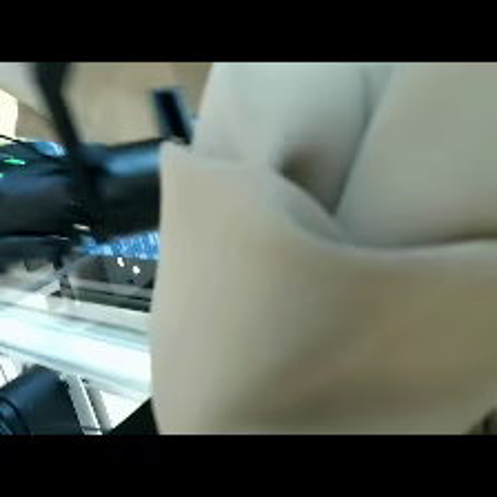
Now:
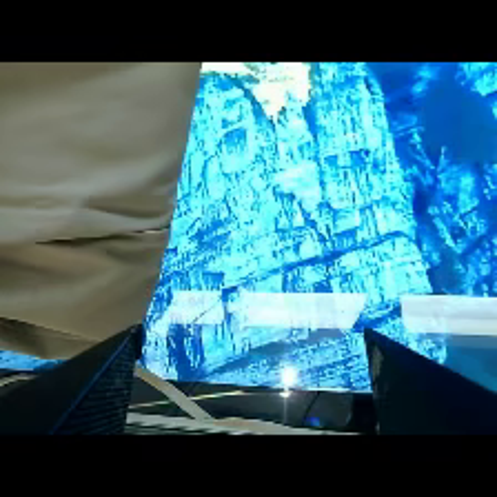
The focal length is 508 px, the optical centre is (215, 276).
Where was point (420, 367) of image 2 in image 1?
on the gripper
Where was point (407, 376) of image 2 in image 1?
on the gripper
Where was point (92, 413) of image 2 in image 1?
on the gripper
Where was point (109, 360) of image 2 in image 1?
on the gripper
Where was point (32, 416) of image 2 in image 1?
on the gripper
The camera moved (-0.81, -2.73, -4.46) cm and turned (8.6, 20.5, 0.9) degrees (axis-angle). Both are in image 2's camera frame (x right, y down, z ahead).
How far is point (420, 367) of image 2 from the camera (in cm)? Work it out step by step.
Same point in image 1: it moves with the camera, so can't triangulate
Depth: about 14.0 cm
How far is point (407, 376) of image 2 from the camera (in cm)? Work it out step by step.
Same point in image 1: it moves with the camera, so can't triangulate
Depth: about 14.1 cm
